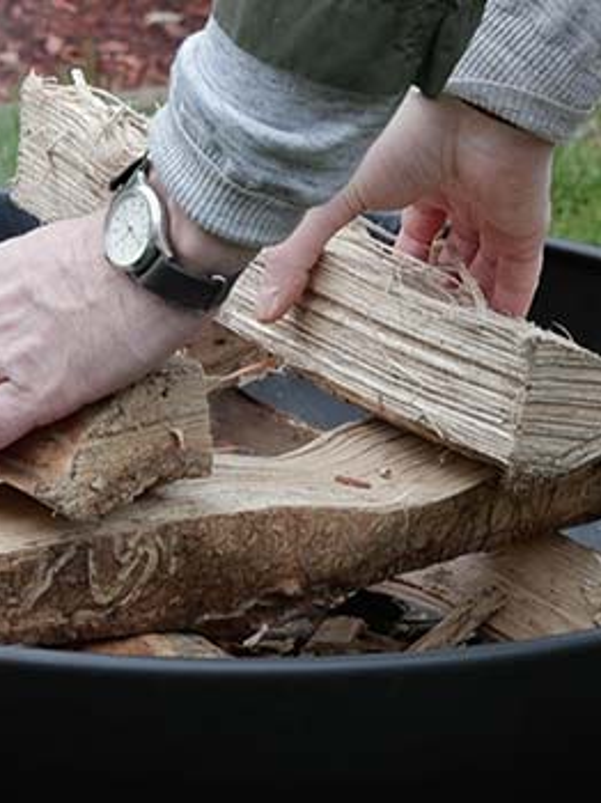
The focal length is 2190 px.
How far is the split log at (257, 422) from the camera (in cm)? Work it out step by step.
Edge pixels: (210, 395), (305, 444)
True span ≈ 12.0 cm
Apparent span = √((305 − 210)² + (444 − 395)²) = 107 px
Distance from the camera = focal length × true span / apparent span = 2190 × 12.0 / 107 = 245.6 cm
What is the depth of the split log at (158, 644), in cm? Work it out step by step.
Edge pixels: (84, 649), (228, 652)
True span ≈ 12.7 cm
Apparent span = √((228 − 84)² + (652 − 649)²) = 144 px
Distance from the camera = focal length × true span / apparent span = 2190 × 12.7 / 144 = 193.1 cm
